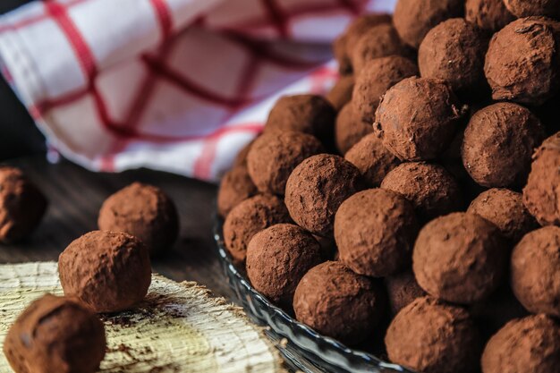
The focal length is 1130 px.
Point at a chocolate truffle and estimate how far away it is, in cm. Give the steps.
Location: (460, 258)
Endpoints: (412, 260), (507, 255)
Apparent span = √((507 - 412)² + (260 - 255)²) = 95 px
Real span ≈ 2.7 cm
Distance from the camera = focal length × real span / apparent span = 1130 × 2.7 / 95 = 32.1 cm
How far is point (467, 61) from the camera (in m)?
0.363
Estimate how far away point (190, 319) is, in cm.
37.5
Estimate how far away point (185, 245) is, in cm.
47.9
